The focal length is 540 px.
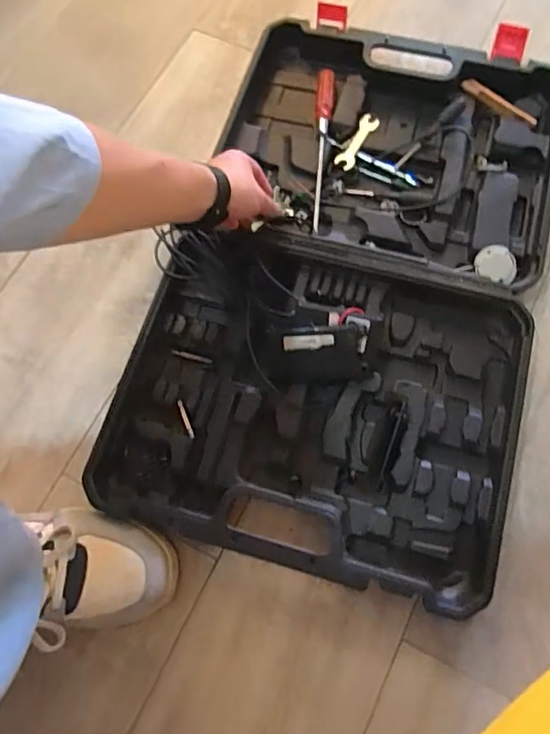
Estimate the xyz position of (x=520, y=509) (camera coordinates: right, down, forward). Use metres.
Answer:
(0.256, 0.147, 0.558)

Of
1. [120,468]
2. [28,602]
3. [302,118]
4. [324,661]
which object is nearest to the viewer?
[28,602]

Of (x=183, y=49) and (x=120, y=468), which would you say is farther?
(x=183, y=49)

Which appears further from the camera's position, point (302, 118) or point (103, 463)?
point (302, 118)

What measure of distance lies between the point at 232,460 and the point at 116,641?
210 mm

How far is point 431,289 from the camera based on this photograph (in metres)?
0.598

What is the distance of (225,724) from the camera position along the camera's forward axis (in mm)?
556

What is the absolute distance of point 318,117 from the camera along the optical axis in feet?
2.224

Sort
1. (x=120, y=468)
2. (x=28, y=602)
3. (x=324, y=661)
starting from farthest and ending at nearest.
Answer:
(x=120, y=468)
(x=324, y=661)
(x=28, y=602)

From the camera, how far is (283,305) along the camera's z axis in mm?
613

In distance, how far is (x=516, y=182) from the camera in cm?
63.3

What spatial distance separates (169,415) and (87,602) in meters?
0.191

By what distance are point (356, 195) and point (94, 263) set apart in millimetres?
340

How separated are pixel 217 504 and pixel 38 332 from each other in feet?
1.012

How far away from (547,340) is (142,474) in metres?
0.478

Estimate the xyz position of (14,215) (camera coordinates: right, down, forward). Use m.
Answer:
(-0.139, -0.082, 0.302)

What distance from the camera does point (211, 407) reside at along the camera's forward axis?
24.33 inches

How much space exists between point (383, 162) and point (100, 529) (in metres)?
0.525

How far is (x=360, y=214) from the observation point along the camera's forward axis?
65.1 centimetres

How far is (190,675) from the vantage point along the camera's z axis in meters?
0.574

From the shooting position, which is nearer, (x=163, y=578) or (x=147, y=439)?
(x=163, y=578)

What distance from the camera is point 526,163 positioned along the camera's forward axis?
64.1 cm

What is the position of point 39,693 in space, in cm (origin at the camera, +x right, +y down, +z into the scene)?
(-23.3, 32.5, 60.4)
